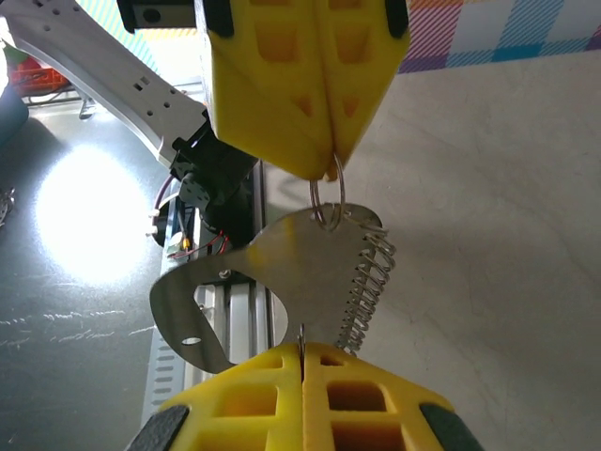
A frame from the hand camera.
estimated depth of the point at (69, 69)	34.2 cm
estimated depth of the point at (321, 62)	8.7 cm
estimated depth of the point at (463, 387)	36.0 cm
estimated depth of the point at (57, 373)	39.6 cm
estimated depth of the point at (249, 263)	12.0 cm
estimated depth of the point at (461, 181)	49.5 cm
